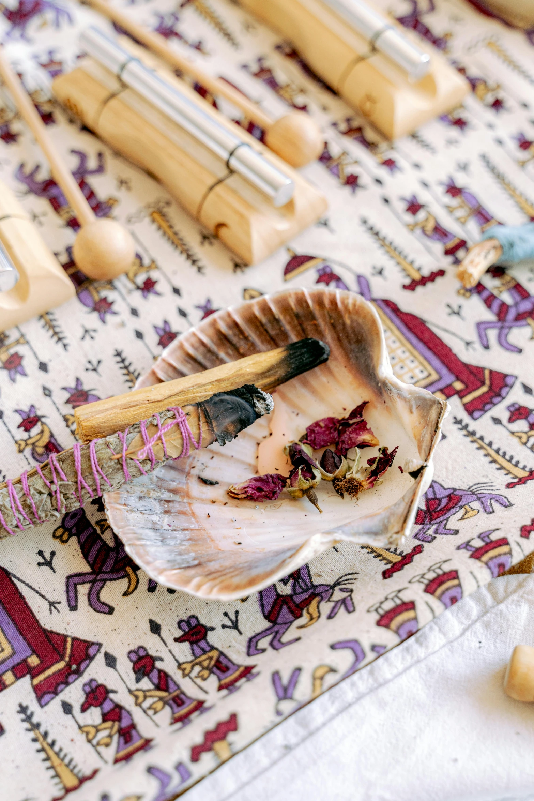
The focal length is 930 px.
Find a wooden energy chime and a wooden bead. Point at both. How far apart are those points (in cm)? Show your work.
Wooden energy chime: pixel (189, 148), depth ≈ 38.3 cm
Wooden bead: pixel (103, 250), depth ≈ 35.9 cm
Gap across the image ≈ 5.5 cm
Depth gap = 38.3 - 35.9 = 2.4 cm
Distance = sqrt(gap across the image^2 + depth gap^2) = sqrt(5.5^2 + 2.4^2) = 6.0 cm
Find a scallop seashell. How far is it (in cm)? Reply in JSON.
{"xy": [282, 526], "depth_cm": 30.6}
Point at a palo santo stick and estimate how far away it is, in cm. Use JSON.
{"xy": [199, 387], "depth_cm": 31.7}
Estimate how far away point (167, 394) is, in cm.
31.6
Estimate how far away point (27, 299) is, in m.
0.356
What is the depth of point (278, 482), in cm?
31.1
